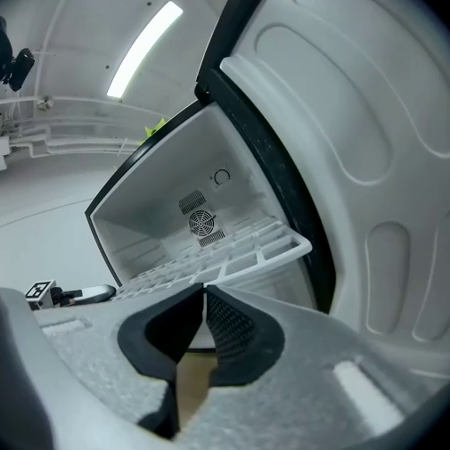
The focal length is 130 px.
width of the fan grille @ <201, 221>?

About 8.0 centimeters.

